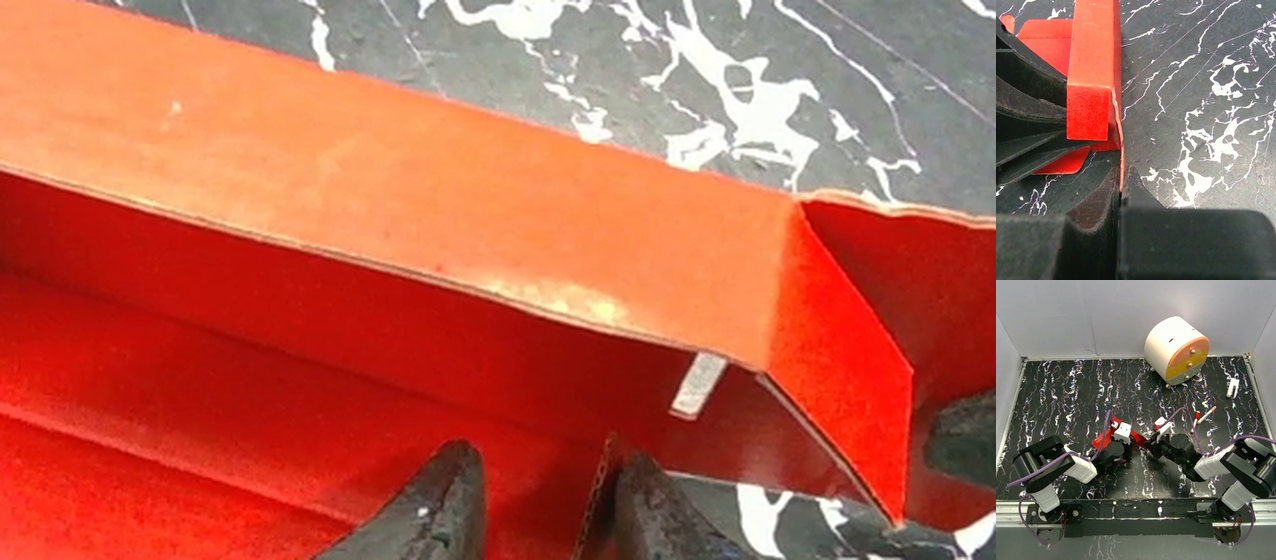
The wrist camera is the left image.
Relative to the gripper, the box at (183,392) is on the left.
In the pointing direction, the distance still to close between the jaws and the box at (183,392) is 18 millimetres.
